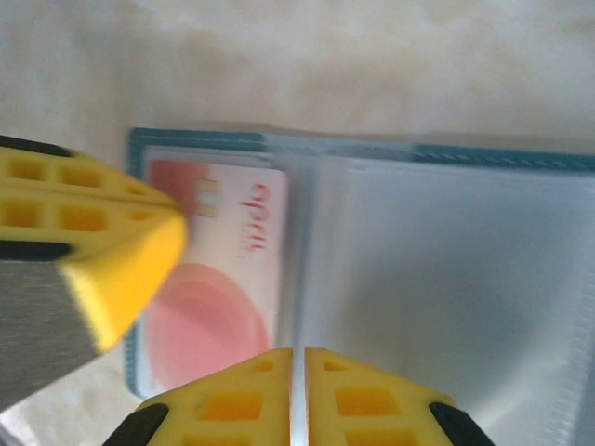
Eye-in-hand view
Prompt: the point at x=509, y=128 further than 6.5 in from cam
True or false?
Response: False

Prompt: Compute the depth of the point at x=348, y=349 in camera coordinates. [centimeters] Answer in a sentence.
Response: The range from the camera to the point at x=348, y=349 is 9.9 cm.

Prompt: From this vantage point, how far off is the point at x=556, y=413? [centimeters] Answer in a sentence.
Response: Seen from the camera, the point at x=556, y=413 lies at a depth of 7.8 cm.

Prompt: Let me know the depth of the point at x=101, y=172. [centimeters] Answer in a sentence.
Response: Along the camera's viewing axis, the point at x=101, y=172 is 10.6 cm out.

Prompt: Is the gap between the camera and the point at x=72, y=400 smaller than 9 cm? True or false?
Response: False

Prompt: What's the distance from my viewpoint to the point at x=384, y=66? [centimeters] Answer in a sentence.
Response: Looking through the camera, the point at x=384, y=66 is about 9.2 cm away.

